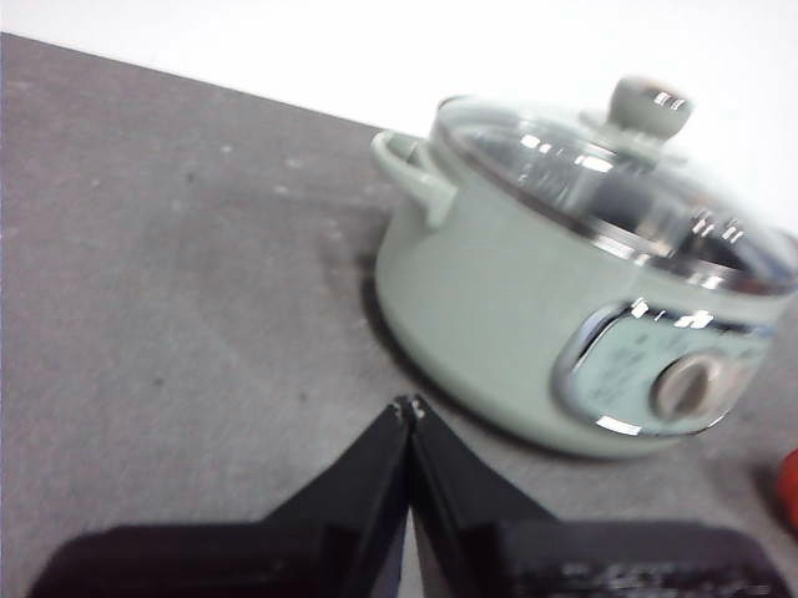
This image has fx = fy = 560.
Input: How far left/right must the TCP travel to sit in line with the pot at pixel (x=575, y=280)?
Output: 79mm to the right, approximately.
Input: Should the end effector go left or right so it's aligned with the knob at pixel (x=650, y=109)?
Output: Right!
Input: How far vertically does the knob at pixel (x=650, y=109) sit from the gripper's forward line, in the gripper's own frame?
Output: 60mm up.
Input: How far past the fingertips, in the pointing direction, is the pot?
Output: Roughly 139mm.
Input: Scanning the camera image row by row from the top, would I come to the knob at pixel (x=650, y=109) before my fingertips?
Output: Yes.
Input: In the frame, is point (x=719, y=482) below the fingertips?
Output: Yes.
